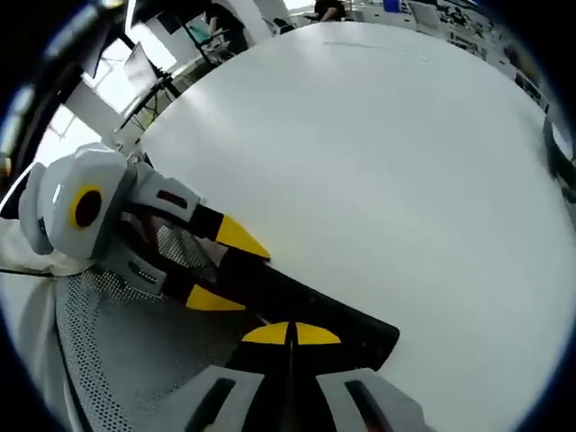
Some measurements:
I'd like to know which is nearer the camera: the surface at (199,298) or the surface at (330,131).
the surface at (199,298)
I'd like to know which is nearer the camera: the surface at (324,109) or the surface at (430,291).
the surface at (430,291)
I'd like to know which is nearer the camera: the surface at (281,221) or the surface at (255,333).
the surface at (255,333)
